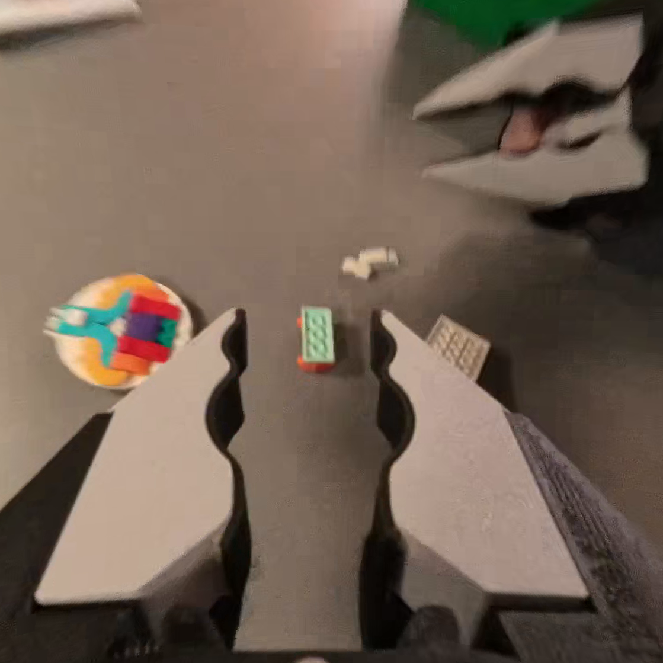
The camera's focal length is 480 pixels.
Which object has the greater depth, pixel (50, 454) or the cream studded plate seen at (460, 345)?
cream studded plate seen at (460, 345)
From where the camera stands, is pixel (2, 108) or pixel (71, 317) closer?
pixel (71, 317)
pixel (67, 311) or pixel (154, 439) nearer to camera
pixel (154, 439)
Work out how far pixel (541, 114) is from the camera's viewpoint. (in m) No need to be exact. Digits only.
0.25
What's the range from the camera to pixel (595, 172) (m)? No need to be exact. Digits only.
0.22
